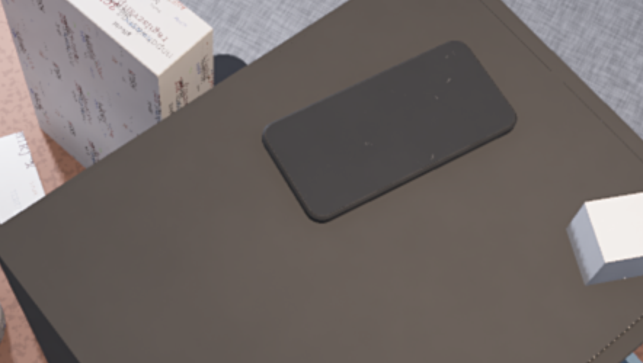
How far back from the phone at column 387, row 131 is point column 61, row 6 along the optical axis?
165 mm
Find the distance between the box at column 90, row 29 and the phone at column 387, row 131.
275 mm
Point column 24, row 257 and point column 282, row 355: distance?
155 mm
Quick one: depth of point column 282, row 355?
596 mm
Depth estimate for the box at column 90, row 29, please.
811 mm
